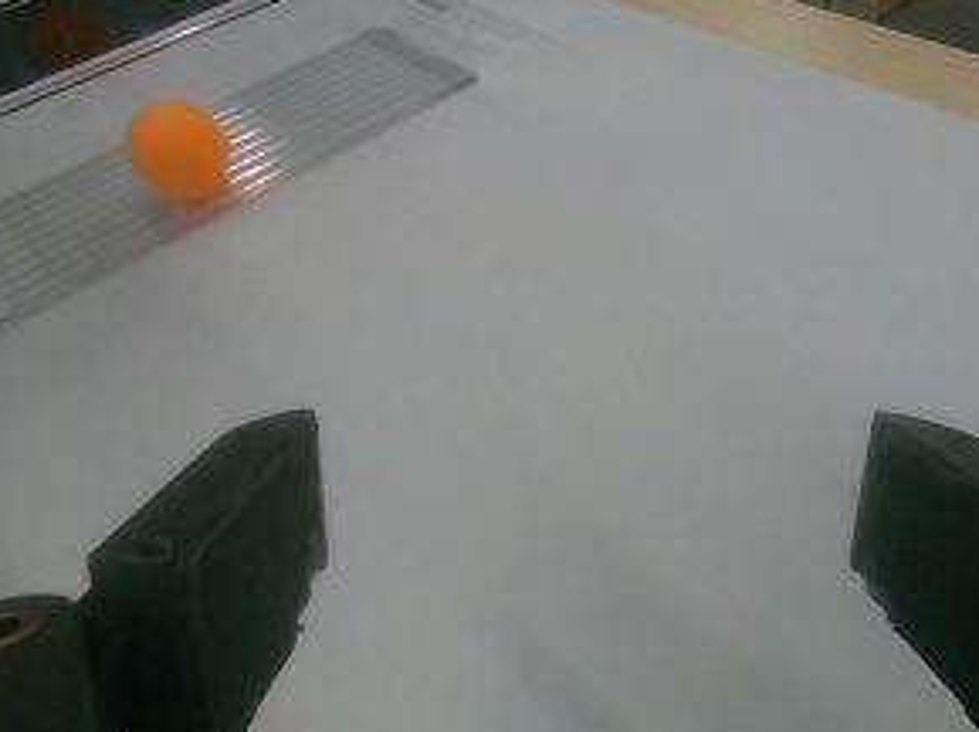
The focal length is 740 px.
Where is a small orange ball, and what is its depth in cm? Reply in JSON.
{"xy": [177, 150], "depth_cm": 29.9}
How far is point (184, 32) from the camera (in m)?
0.35
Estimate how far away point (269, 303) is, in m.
0.28
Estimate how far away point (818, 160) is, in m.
0.31
